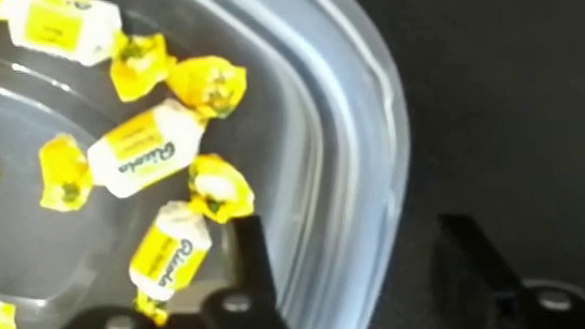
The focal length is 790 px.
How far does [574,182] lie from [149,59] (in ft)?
0.351

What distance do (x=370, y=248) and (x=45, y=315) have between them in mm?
95

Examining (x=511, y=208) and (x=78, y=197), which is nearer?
(x=78, y=197)

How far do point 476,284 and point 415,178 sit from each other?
0.063 meters

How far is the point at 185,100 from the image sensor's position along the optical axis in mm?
181

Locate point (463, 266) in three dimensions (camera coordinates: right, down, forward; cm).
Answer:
(3.0, 1.8, 14.4)

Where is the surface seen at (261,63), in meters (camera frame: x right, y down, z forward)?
(-0.007, -0.023, 0.180)

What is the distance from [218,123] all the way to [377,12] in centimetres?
4.5

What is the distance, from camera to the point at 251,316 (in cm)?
12.1

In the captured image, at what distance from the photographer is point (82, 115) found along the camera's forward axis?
0.618 ft

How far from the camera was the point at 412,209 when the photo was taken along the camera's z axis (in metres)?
0.201

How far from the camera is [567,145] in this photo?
197mm

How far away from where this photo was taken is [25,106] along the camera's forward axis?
187 mm

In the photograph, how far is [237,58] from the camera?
18.2 cm

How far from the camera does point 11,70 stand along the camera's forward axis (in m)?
0.185

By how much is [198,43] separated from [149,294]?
0.061 m

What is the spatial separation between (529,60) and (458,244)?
62 millimetres

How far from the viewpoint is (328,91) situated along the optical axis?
0.155m

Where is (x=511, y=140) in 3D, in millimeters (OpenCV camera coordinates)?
(52, -5, 196)
